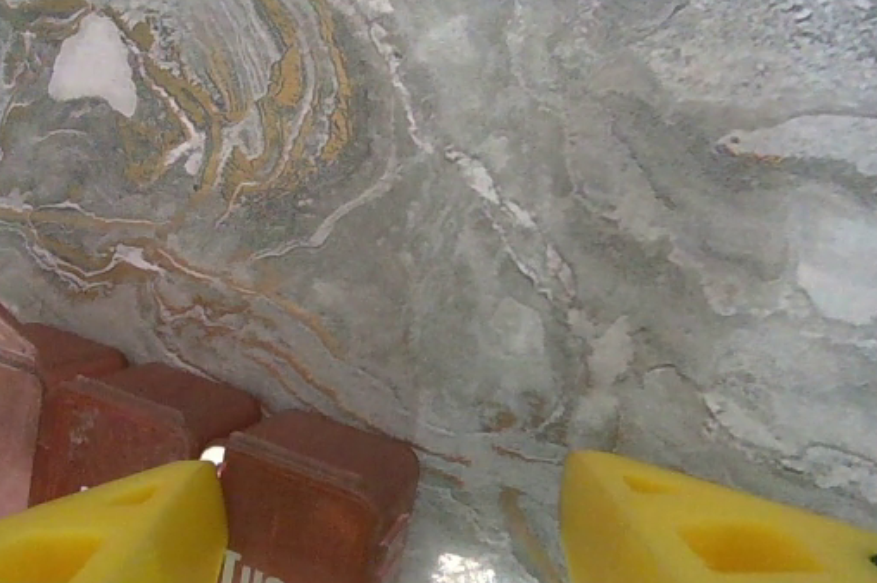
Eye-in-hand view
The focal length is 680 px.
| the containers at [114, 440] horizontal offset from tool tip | left 4.2 centimetres |
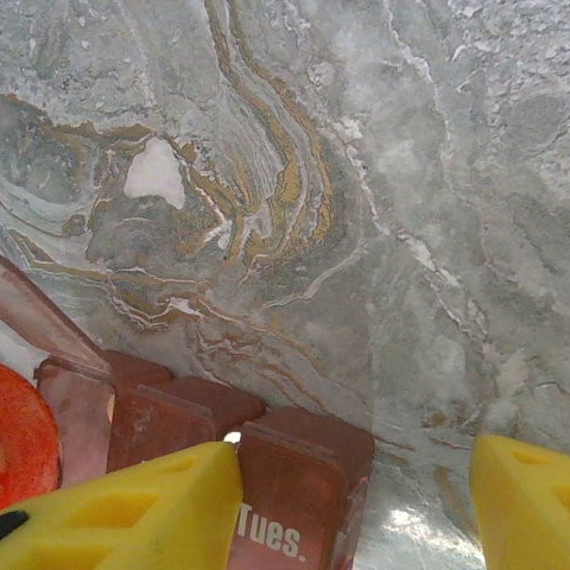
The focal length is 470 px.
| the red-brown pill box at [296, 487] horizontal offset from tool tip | left 1.2 centimetres |
